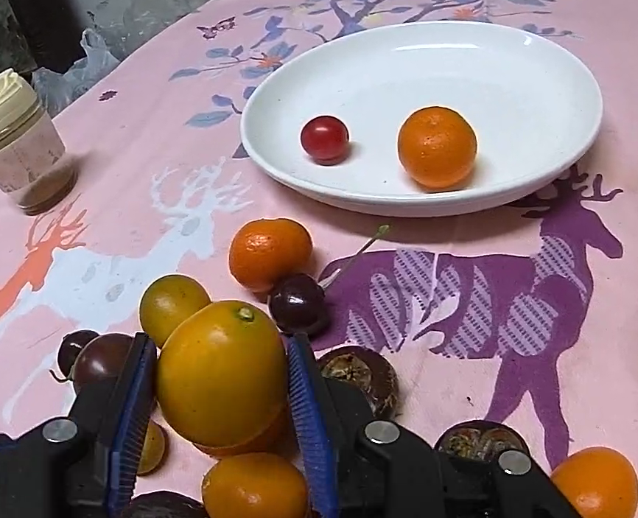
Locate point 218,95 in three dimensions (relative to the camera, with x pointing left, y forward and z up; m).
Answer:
(0.096, 0.424, 0.163)

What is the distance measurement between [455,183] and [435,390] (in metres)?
0.118

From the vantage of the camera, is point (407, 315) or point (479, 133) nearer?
point (407, 315)

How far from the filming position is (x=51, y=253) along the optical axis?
0.299m

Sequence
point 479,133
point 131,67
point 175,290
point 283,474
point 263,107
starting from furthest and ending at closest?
point 131,67 → point 263,107 → point 479,133 → point 175,290 → point 283,474

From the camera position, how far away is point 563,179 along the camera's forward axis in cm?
24.5

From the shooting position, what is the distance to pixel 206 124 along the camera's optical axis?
386 mm

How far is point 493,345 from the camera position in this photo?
18.9 centimetres

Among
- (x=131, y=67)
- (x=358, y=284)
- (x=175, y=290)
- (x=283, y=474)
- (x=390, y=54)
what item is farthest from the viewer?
(x=131, y=67)

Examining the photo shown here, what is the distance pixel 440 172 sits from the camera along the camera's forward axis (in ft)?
0.782

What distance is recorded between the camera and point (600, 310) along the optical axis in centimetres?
18.3

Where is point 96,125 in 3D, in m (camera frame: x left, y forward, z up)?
(0.245, 0.449, 0.150)

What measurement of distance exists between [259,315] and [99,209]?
0.263 metres

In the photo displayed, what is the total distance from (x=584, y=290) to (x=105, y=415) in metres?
0.206

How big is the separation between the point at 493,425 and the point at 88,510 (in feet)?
0.445

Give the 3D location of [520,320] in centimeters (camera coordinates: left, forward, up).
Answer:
(-9.3, 19.1, -2.8)

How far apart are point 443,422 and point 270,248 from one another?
0.366ft

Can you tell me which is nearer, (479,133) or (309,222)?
(309,222)

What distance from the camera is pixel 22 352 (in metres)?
0.237

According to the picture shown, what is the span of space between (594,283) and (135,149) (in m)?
0.371

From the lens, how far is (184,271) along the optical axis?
0.262m

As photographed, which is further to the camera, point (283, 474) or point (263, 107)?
point (263, 107)

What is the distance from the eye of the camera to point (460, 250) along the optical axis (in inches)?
8.89
